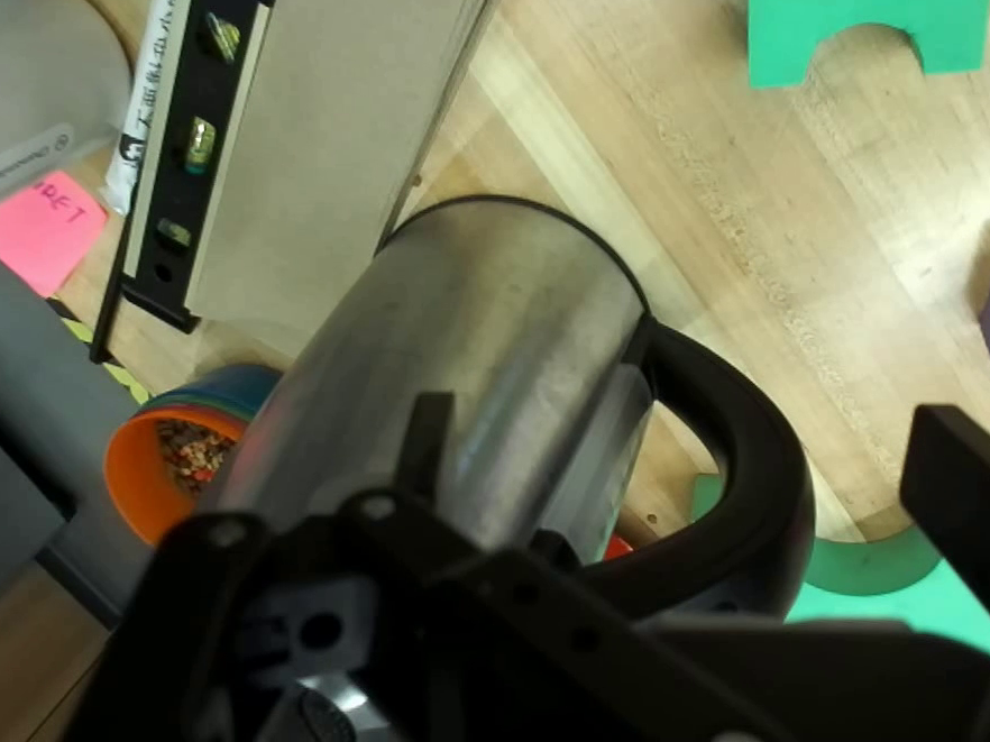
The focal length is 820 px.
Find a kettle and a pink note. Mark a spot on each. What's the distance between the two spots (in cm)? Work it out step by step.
Kettle: at (493, 328), depth ~ 31.0 cm
Pink note: at (39, 229), depth ~ 47.3 cm
Offset across the image ~ 27.4 cm
Depth offset = 47.3 - 31.0 = 16.3 cm
Straight-line distance = sqrt(offset across the image**2 + depth offset**2) = sqrt(27.4**2 + 16.3**2) = 31.9 cm
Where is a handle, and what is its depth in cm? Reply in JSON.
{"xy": [727, 566], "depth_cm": 23.3}
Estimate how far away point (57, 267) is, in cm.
48.3
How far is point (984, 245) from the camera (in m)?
0.339
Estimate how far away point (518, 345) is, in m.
0.308
